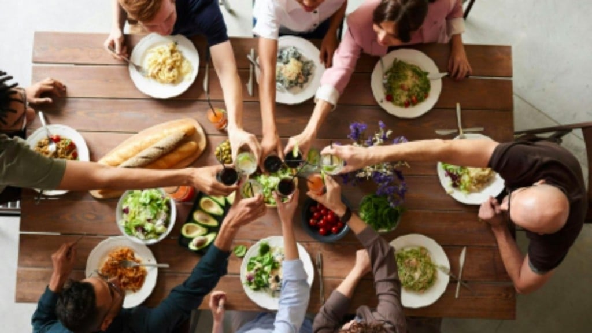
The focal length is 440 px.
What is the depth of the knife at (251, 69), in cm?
229.9
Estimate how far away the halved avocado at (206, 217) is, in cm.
220.5
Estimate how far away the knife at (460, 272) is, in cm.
218.2
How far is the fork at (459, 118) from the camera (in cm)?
225.4
